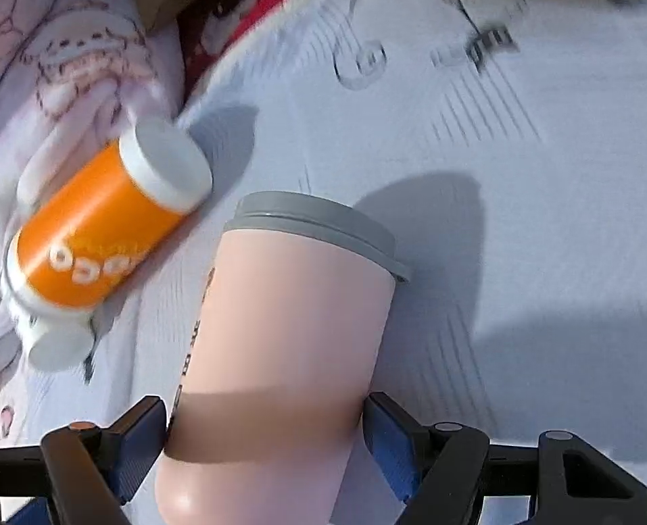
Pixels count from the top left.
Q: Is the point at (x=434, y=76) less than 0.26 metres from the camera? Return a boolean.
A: true
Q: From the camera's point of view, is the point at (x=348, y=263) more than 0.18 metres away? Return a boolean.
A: false
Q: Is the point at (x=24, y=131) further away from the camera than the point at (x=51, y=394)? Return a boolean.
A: false
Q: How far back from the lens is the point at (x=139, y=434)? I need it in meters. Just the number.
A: 0.106
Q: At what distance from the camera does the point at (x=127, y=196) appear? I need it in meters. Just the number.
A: 0.249
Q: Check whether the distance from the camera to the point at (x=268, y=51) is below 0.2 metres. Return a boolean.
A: false
